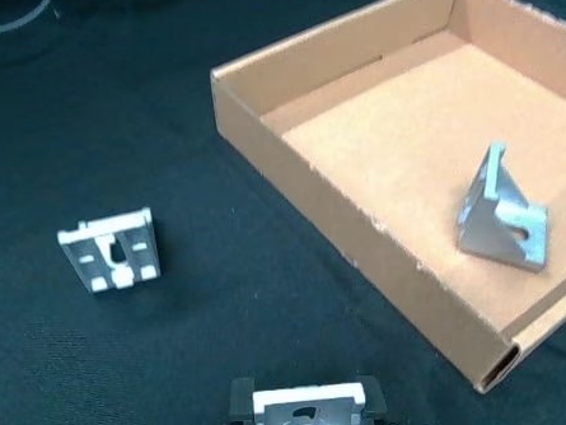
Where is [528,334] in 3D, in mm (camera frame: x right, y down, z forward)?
(85, 42, 174)

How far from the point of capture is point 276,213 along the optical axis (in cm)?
26.0

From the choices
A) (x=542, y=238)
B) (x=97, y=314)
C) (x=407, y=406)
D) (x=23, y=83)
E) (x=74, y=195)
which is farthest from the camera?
(x=23, y=83)

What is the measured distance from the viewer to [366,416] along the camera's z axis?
145 millimetres

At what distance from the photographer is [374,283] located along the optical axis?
0.23m

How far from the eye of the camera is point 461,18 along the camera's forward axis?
36.2 cm

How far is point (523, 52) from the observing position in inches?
13.24

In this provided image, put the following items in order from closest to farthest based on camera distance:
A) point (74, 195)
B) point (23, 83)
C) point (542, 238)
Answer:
point (542, 238) < point (74, 195) < point (23, 83)

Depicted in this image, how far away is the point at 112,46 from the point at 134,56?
21mm

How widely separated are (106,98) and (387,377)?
23.7 centimetres

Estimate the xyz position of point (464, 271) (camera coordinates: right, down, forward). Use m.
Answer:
(0.086, 0.028, 0.239)

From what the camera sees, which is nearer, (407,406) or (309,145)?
(407,406)

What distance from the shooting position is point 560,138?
304mm

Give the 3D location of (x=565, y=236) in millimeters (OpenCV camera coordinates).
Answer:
(143, 12, 256)

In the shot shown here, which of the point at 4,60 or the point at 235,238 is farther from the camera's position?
the point at 4,60

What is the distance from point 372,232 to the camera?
21.3 centimetres

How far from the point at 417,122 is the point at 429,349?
0.485 feet

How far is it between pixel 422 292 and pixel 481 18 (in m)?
0.23

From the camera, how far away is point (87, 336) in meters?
0.21

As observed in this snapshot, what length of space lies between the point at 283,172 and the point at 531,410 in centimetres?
15.1

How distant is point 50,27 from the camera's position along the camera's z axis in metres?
0.37

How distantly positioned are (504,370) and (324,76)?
20.8 cm

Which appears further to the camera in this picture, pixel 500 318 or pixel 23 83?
pixel 23 83
